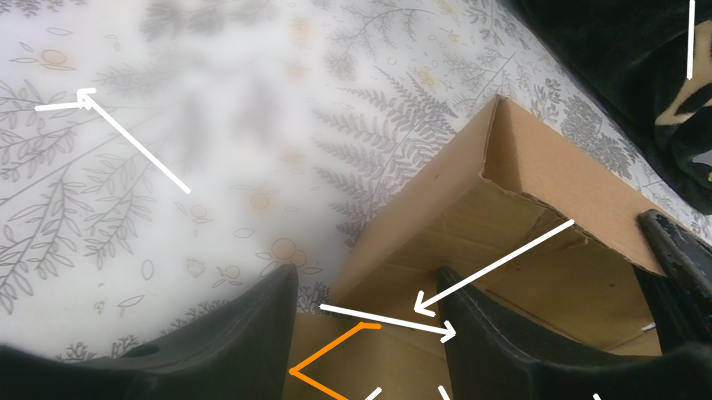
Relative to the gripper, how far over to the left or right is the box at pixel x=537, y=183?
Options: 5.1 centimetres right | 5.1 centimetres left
5.1 centimetres right
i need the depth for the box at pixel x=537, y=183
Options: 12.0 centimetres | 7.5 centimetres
12.0 centimetres
